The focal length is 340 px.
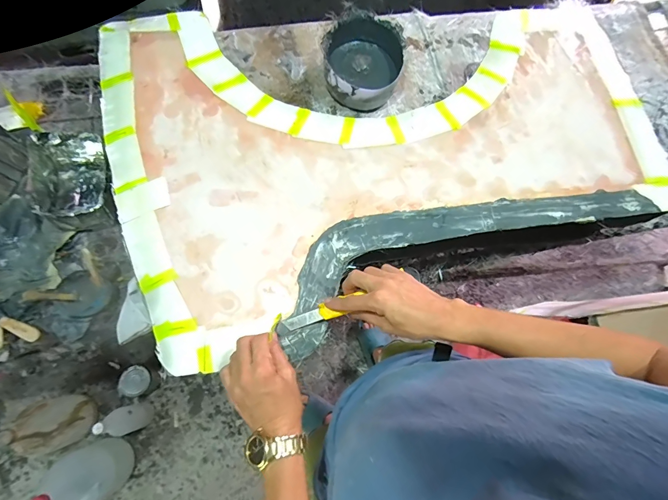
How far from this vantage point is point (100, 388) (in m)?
1.288

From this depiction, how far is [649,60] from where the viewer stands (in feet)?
2.582

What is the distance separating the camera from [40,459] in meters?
1.249

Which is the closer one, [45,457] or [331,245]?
[331,245]

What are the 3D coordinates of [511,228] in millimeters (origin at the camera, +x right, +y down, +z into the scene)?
(289, -36, 541)

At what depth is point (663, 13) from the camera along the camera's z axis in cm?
81.0

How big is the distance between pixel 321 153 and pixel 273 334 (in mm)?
289

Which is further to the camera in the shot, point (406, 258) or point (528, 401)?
point (406, 258)

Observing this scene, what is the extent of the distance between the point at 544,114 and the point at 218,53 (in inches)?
22.96

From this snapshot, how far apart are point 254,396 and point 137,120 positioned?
465 mm

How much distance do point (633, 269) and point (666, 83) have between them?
97.4 centimetres

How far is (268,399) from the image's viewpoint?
389 mm

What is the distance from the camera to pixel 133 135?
550 millimetres

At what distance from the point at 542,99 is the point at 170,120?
640 mm

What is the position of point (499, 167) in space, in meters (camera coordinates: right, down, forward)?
(0.275, -0.137, 0.551)

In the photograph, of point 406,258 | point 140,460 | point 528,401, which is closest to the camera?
point 528,401

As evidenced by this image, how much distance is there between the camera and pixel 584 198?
546mm

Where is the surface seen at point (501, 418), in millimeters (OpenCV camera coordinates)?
(129, 129, 263)

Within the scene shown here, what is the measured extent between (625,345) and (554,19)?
626 millimetres

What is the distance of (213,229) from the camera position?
1.682ft

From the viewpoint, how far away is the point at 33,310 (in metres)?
0.626

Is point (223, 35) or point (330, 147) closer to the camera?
point (330, 147)

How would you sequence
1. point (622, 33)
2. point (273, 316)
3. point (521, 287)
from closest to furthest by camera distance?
point (273, 316)
point (622, 33)
point (521, 287)
